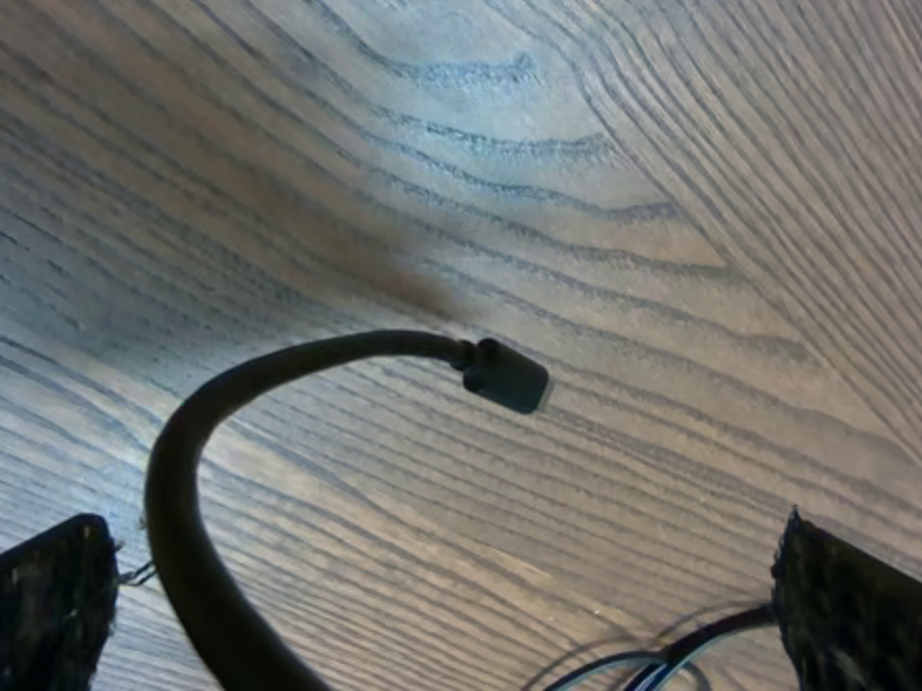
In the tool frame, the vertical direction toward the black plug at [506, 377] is down.
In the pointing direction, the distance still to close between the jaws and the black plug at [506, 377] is 9.9 centimeters.
